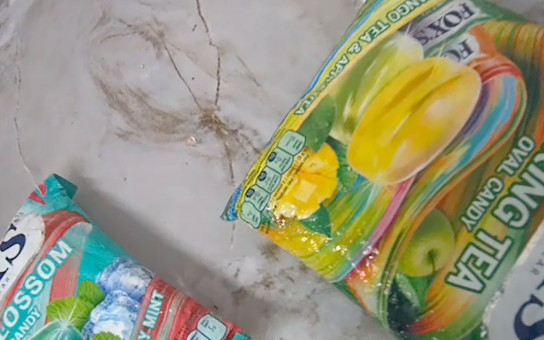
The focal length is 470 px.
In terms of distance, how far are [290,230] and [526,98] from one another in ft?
0.30

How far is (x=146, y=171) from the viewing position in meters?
0.25

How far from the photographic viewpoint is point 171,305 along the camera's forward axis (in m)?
0.19

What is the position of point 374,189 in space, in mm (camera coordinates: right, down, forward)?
(36, 8, 178)

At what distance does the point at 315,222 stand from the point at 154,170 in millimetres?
106

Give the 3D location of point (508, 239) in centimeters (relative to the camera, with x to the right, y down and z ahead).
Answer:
(8.0, 2.4, 17.1)

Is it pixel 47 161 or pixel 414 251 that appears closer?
pixel 414 251

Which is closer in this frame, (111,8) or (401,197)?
(401,197)

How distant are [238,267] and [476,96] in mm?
115

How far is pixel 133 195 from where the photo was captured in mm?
247

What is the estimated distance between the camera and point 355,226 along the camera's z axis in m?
0.18

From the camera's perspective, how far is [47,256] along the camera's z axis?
0.21m

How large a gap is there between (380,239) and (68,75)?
21.8cm

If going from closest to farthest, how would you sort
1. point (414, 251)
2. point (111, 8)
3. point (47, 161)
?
point (414, 251)
point (47, 161)
point (111, 8)

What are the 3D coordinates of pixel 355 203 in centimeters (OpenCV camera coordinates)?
(3.0, 1.3, 17.9)

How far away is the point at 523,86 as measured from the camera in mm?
183

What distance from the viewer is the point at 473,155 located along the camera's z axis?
178 millimetres

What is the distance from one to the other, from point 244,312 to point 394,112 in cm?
10.0

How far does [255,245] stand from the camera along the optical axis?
0.718ft

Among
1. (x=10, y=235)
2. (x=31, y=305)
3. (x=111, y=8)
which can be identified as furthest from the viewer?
(x=111, y=8)

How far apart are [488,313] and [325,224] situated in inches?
2.42

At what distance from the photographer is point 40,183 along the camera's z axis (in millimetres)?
266
